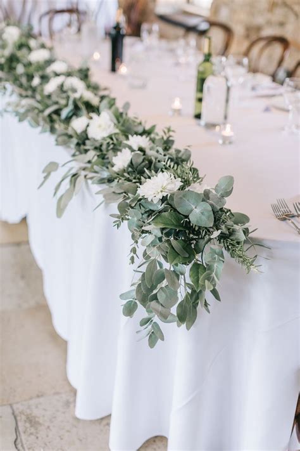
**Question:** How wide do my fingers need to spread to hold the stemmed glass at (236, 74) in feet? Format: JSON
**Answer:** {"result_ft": 0.3}

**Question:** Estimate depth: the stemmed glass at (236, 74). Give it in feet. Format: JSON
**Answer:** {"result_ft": 11.3}

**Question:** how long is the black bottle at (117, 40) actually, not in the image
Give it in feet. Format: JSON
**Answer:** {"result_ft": 1.0}

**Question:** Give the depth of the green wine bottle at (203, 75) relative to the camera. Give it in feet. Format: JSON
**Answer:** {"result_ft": 10.3}

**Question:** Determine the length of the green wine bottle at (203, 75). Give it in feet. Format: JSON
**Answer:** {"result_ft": 1.0}

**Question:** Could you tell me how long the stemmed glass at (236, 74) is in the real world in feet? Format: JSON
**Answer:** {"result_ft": 0.7}

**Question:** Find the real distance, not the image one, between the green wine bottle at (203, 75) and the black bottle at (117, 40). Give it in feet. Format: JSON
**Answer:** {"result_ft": 2.6}

